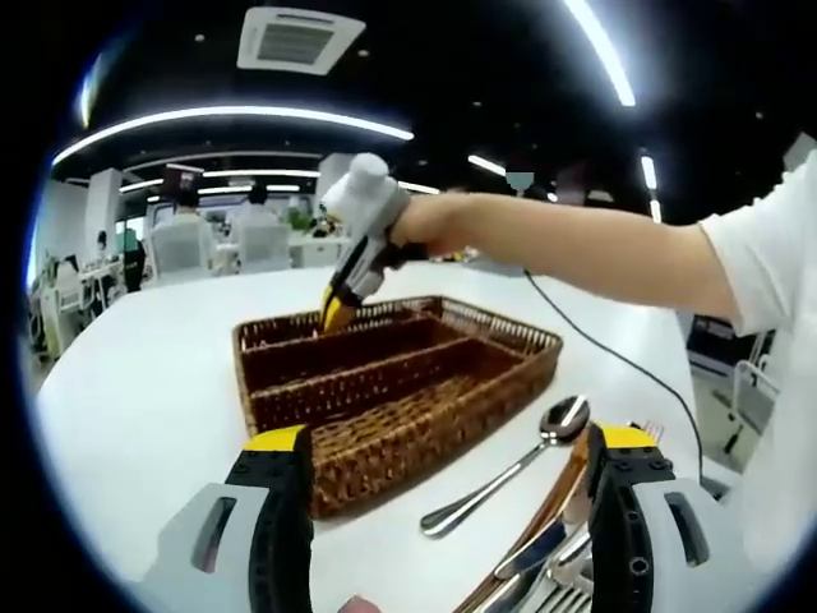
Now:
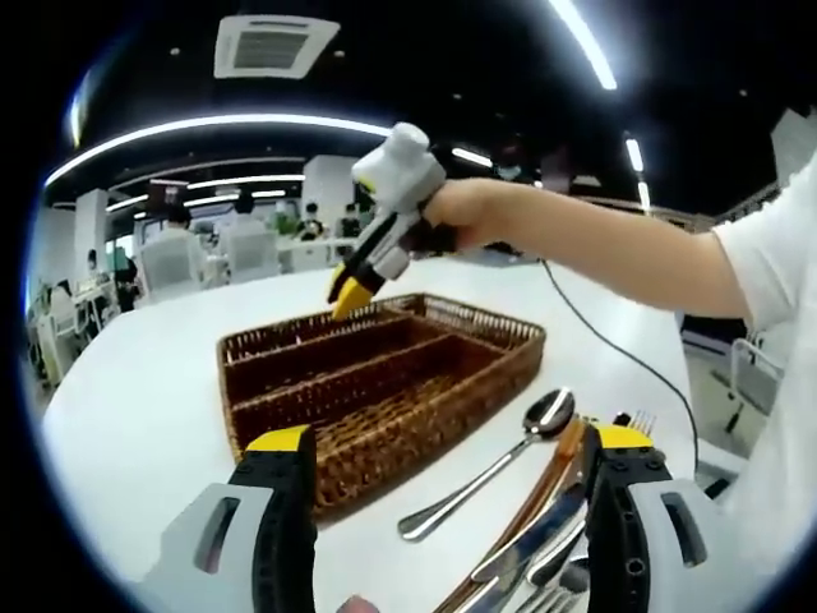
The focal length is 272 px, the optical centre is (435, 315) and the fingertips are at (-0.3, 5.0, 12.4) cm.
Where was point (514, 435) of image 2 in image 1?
[533, 437]
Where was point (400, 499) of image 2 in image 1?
[422, 496]
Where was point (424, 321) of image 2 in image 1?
[443, 322]
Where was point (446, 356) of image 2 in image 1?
[466, 358]
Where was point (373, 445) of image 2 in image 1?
[402, 440]
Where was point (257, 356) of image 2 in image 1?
[274, 346]
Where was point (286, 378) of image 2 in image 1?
[302, 371]
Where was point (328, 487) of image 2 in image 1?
[352, 481]
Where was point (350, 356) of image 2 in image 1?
[371, 353]
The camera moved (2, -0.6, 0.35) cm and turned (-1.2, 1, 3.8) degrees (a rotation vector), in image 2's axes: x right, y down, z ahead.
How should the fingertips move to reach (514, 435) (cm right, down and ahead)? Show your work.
In image 1: (533, 437)
Lens distortion: too large to triangulate
Depth: about 21.6 cm
Right of the camera: about 7.0 cm
Down from the camera: about 10.6 cm
From the fingertips = (right, down, depth) - fingertips = (7.0, 10.6, 21.6) - (-0.3, 5.0, 12.4) = (7.3, 5.6, 9.2) cm
Between the fingers? no
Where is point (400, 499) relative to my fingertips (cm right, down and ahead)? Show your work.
In image 1: (422, 496)
Lens distortion: too large to triangulate
Depth: about 15.0 cm
Right of the camera: about -2.3 cm
Down from the camera: about 12.3 cm
From the fingertips = (right, down, depth) - fingertips = (-2.3, 12.3, 15.0) - (-0.3, 5.0, 12.4) = (-2.0, 7.3, 2.6) cm
Between the fingers? no
